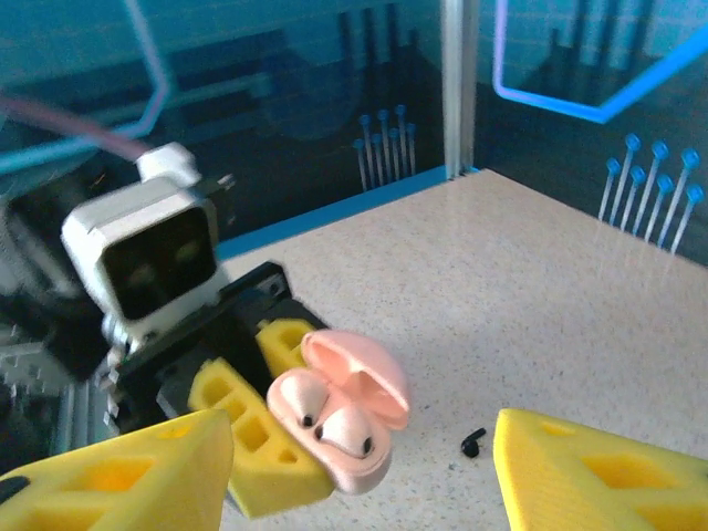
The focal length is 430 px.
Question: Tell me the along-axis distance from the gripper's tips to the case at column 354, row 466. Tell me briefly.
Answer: Estimated 0.025 m.

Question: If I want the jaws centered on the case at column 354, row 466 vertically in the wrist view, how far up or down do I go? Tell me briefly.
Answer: Shift 0.041 m down to line up.

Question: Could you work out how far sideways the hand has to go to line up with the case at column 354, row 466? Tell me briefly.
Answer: That's 0.002 m to the left.

